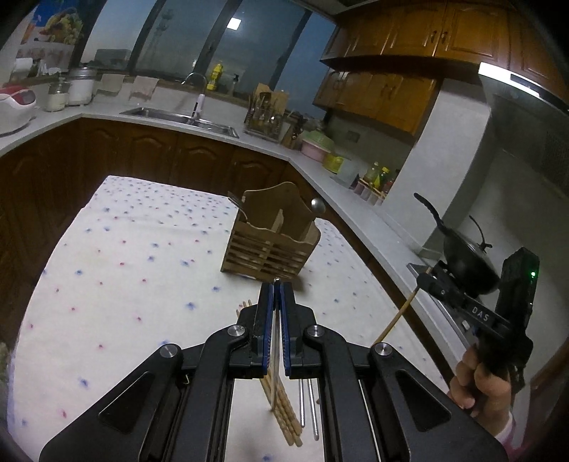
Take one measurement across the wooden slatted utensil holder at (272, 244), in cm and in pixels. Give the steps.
Actual size ≈ 15.1 cm
Opposite edges: (232, 227), (320, 235)
Size in pixels = √((320 − 232)² + (235 − 227)²) = 88 px
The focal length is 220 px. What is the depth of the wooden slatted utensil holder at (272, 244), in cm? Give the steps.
Depth = focal length × actual size / size in pixels = 220 × 15.1 / 88 = 37.8 cm
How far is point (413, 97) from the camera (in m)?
0.799
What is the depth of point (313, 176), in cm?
116.0
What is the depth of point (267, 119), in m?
1.491
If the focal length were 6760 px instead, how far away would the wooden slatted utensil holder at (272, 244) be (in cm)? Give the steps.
Depth = focal length × actual size / size in pixels = 6760 × 15.1 / 88 = 1160.0 cm
